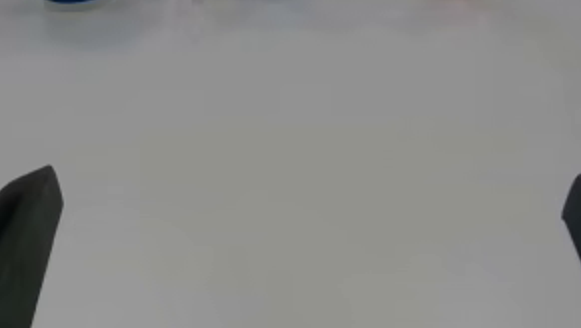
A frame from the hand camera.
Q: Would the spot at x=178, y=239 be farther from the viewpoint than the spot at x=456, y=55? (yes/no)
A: no
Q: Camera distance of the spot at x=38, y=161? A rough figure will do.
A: About 36cm from the camera.
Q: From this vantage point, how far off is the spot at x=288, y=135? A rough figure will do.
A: Depth: 38cm.
